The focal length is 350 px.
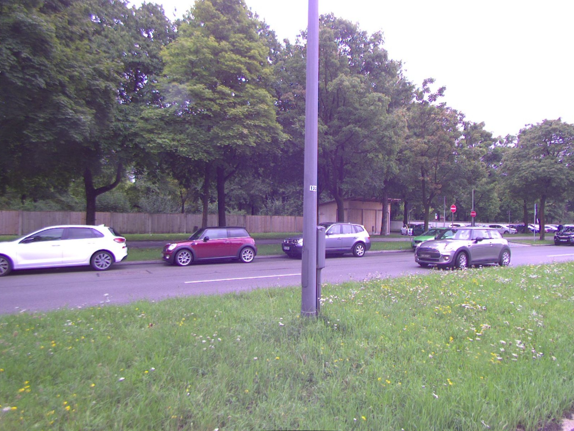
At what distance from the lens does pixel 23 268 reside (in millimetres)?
11804

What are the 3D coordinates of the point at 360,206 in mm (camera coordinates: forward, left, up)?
(37277, -7841, 894)

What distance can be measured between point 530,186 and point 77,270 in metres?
35.7

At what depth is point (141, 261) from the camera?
1361 cm

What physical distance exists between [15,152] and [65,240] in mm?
10957

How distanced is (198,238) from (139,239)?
30.8 feet

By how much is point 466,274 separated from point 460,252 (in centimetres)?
382

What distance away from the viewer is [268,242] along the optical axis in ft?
66.1

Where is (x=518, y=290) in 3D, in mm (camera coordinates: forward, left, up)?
(6133, -4154, -1281)

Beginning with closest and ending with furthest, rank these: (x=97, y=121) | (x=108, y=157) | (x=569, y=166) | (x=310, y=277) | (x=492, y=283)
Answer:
(x=492, y=283), (x=310, y=277), (x=97, y=121), (x=108, y=157), (x=569, y=166)

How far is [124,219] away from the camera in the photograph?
31.7 meters

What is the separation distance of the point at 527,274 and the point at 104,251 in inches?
475

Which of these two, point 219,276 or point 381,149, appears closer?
point 219,276

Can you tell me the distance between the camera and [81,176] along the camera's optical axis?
69.2 ft

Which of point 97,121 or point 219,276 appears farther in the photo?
point 97,121

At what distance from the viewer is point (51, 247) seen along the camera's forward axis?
442 inches

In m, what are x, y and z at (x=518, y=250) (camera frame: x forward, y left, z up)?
(18.94, -12.82, -1.85)

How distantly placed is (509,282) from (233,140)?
10.7 metres

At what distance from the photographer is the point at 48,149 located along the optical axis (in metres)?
16.7

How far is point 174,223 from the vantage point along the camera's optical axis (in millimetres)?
33759

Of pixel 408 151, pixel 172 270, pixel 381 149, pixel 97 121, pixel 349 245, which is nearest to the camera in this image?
pixel 172 270

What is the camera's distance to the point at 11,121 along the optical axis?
45.9 ft

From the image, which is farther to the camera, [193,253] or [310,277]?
[193,253]
